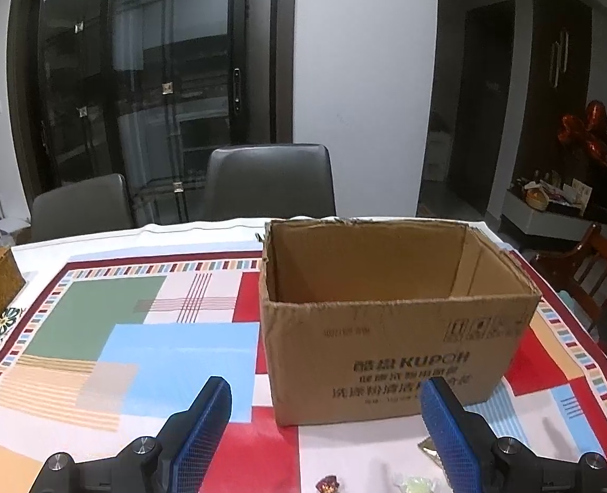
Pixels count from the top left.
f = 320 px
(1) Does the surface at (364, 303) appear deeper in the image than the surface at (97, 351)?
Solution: no
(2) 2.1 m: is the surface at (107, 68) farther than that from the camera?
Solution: no
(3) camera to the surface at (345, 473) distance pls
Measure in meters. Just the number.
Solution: 0.23
